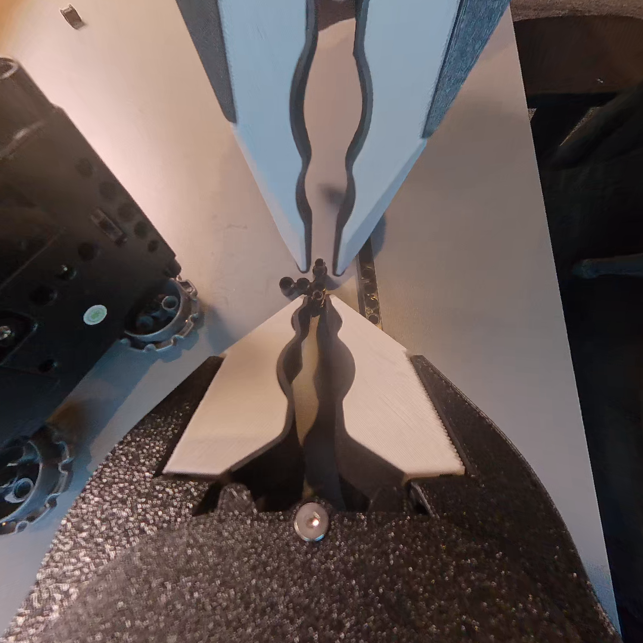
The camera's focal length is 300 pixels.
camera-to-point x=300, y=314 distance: 0.12 m
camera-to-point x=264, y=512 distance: 0.13 m
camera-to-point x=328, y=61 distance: 0.20 m
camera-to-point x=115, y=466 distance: 0.06 m
